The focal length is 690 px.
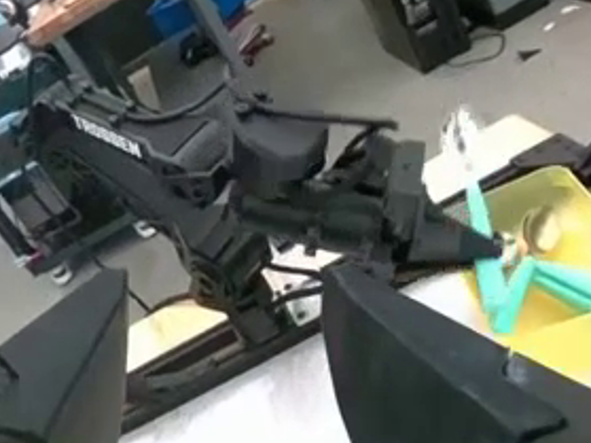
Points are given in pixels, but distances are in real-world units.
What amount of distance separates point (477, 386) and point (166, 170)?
0.549 metres

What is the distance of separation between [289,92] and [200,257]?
294.3 centimetres

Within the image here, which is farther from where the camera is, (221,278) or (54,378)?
(221,278)

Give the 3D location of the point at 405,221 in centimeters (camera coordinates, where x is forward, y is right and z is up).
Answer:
(53.8, 7.8, 0.1)

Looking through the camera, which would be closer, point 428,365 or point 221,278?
point 428,365

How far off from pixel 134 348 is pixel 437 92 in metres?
2.256

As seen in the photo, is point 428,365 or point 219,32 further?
point 219,32

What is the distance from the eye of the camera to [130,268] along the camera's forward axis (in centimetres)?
280.7

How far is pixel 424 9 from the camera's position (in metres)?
2.930

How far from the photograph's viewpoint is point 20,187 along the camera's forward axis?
9.074ft

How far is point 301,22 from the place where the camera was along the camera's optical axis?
14.151ft

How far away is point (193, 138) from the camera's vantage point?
599 millimetres

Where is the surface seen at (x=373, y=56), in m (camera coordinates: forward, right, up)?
(3.414, 0.361, 0.804)

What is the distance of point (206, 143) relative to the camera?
59.4 cm

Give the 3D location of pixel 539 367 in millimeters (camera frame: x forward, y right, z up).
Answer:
(78, 24, -15)

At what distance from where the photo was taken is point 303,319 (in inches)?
29.67

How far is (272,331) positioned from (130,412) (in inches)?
7.04

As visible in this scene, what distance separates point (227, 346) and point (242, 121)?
32.6 centimetres

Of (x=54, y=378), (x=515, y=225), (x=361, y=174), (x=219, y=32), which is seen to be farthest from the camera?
(x=219, y=32)

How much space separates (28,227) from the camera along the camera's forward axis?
9.346ft

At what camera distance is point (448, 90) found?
2852 millimetres

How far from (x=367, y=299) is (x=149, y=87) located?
3460mm

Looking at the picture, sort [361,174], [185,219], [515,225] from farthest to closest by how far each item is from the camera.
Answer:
[515,225], [185,219], [361,174]
